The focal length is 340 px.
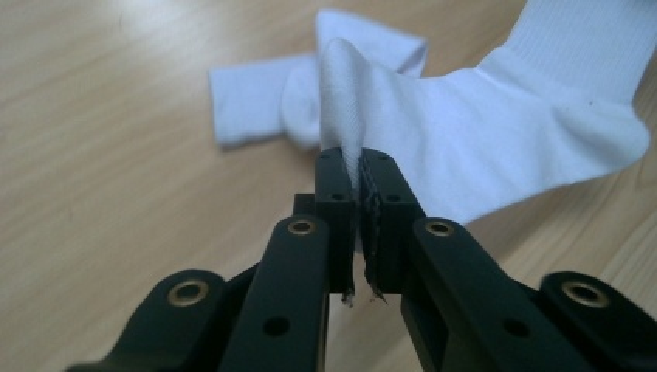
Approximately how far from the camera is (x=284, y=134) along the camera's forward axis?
0.218 meters

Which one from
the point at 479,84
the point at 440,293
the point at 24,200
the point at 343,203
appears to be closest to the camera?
the point at 440,293

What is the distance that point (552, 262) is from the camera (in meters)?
0.170

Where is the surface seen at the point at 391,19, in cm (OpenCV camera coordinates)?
(5.3, -13.6, 27.4)

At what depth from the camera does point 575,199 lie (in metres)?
0.188

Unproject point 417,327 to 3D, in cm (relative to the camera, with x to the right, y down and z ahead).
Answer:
(2.0, 3.2, 7.4)

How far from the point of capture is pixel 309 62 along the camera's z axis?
245 mm

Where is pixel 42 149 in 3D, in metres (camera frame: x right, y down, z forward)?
(-0.190, -0.024, 0.222)

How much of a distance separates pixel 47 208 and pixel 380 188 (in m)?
0.215

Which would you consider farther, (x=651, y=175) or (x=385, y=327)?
(x=651, y=175)

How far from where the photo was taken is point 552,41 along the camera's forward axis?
18.4cm

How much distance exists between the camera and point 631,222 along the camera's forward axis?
180 mm

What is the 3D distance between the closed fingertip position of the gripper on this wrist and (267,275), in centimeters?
5.6

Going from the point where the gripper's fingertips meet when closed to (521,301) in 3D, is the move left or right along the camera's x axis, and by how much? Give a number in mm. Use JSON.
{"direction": "right", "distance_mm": 21}

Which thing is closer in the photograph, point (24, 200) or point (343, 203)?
point (343, 203)

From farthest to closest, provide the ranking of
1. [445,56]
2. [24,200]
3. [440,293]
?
[445,56]
[24,200]
[440,293]

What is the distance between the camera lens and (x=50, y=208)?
200 mm

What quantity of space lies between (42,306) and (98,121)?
124 mm

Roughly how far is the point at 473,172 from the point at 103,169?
0.218 meters

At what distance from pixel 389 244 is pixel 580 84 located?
165 mm

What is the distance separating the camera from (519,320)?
5.0cm

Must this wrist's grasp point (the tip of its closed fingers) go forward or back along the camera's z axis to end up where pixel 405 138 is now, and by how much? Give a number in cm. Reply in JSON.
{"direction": "forward", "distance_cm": 3.3}

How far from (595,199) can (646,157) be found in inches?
1.93

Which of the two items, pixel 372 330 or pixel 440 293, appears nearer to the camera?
pixel 440 293

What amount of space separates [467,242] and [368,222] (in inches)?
1.15

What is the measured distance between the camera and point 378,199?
8.5 cm

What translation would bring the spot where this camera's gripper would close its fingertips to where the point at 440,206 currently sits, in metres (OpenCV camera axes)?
(0.036, 0.002, 0.026)
